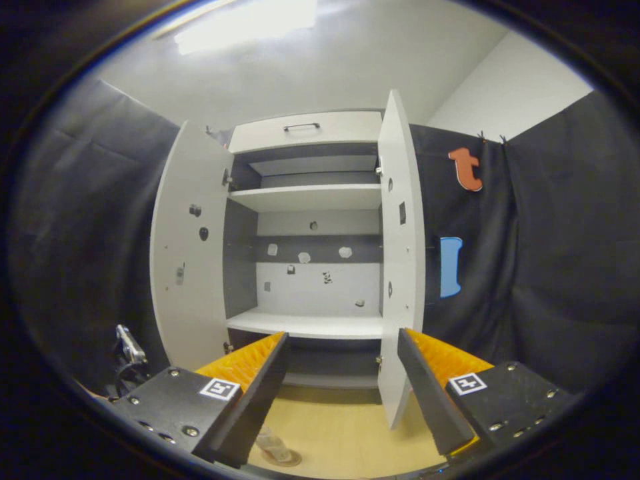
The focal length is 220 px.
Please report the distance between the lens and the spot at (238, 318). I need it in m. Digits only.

0.662

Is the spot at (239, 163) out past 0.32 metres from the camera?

yep

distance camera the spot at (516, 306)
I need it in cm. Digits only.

69.0

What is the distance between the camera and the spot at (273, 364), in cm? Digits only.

10.5

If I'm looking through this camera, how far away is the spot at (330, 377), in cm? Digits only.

56.6

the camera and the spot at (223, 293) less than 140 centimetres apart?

yep

